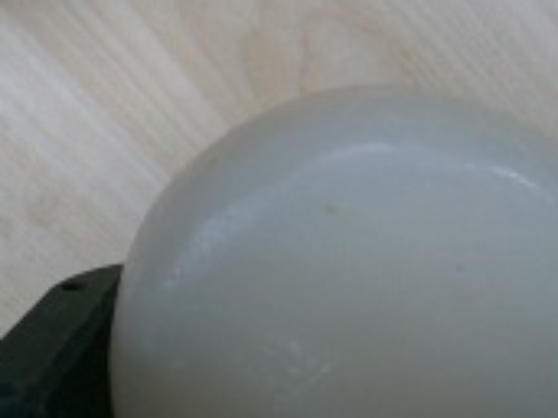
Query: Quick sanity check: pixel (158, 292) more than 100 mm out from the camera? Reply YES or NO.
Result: NO
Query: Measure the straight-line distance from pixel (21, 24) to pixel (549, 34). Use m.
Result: My estimate is 0.12 m.
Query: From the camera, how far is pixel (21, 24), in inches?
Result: Close to 7 in.
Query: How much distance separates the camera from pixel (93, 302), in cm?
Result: 9 cm from the camera.
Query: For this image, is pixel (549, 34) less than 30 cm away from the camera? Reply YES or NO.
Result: YES
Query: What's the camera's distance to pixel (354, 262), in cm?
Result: It's roughly 7 cm from the lens.
